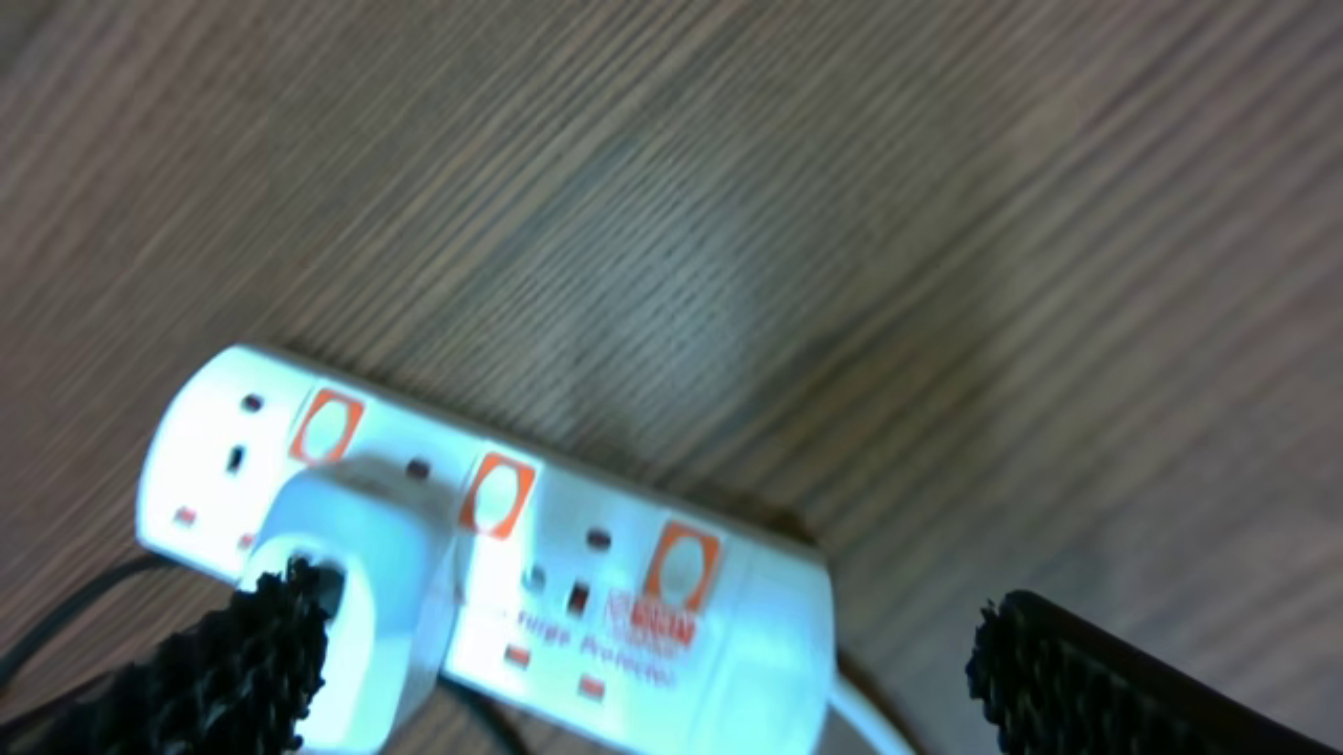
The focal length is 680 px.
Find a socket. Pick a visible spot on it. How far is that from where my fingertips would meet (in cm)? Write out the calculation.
Where the fingertips would meet: at (663, 625), depth ≈ 9.5 cm
Socket: at (645, 611), depth ≈ 17.8 cm
Forward = object depth - fingertip depth = 17.8 - 9.5 = 8.3 cm
Right of the fingertips ≈ -0.5 cm
Down from the fingertips ≈ 2.7 cm
Total distance = sqrt(forward^2 + right^2 + down^2) = sqrt(8.3^2 + (-0.5)^2 + 2.7^2) = 8.7 cm
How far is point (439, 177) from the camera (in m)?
0.208
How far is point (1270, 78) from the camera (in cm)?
17.5
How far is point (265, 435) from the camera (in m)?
0.193
